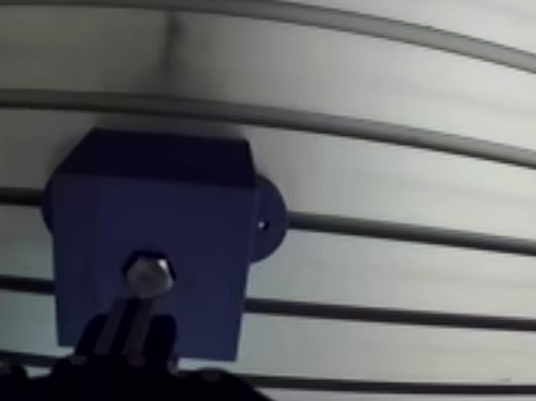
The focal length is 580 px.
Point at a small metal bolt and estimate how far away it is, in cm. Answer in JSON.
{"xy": [148, 271], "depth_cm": 21.0}
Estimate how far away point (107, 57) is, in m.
0.244
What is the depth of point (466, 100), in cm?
25.7
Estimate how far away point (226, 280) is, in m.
0.217
